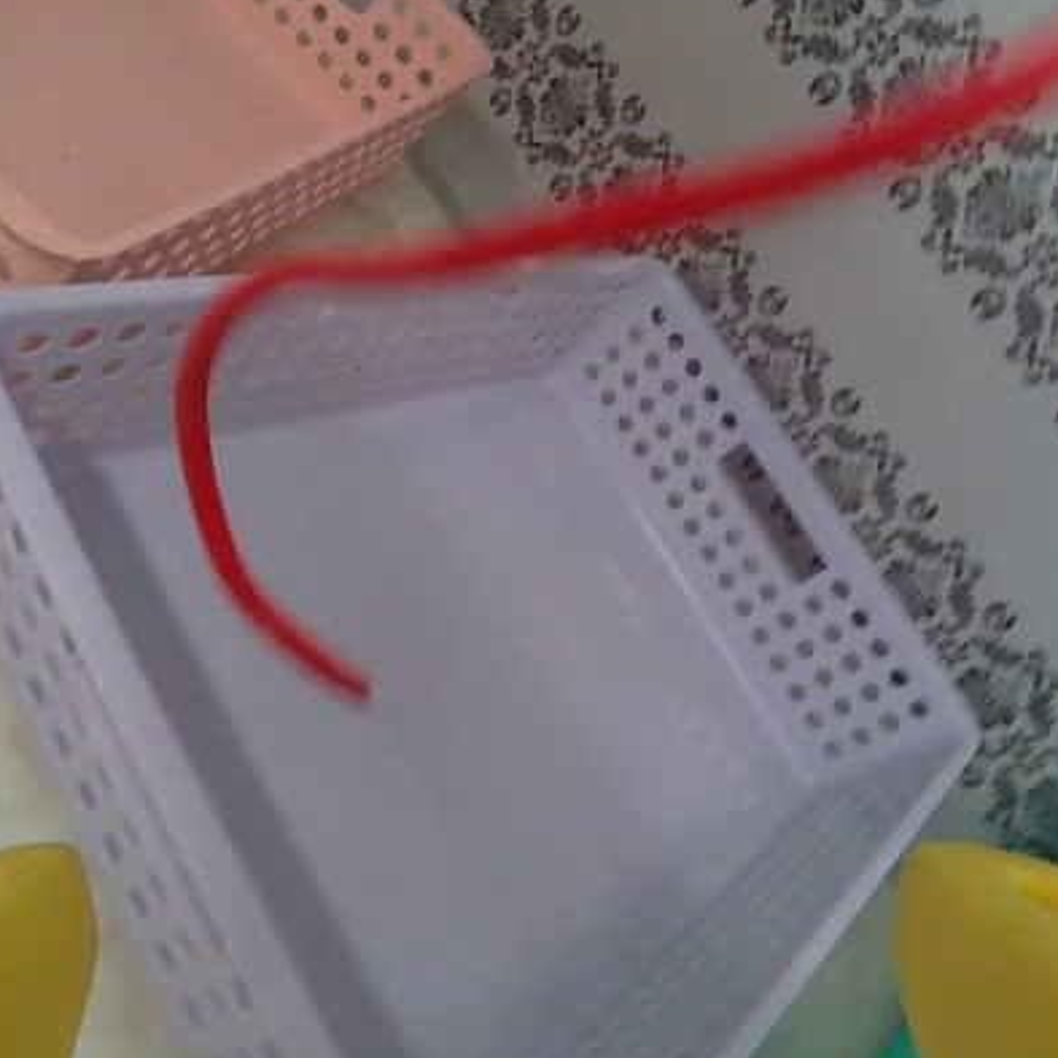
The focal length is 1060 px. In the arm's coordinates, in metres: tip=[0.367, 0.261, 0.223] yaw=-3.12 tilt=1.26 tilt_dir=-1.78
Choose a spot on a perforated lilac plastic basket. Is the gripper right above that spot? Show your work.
Perforated lilac plastic basket: at (787, 569)
Where the gripper would land: below the image
Offset right in the image ≈ 0.274 m
Offset up in the image ≈ 0.257 m
Image right, in the arm's axes = (cos(yaw), sin(yaw)) = (cos(-3.12), sin(-3.12)) = (-1.000, -0.022)
Image up, in the arm's axes = (-sin(yaw), cos(yaw)) = (0.022, -1.000)
Move = offset right × image right + offset up × image up = 0.274 × (-1.000, -0.022) + 0.257 × (0.022, -1.000) = (-0.268, -0.263) m
Target = tip + move = (0.367, 0.261) + (-0.268, -0.263) = (0.099, -0.002) m
Distance to move = √((-0.268)² + (-0.263)²) = 0.375 m
Lined up (within 0.02 m)? 0.375 ≥ 0.02, so no
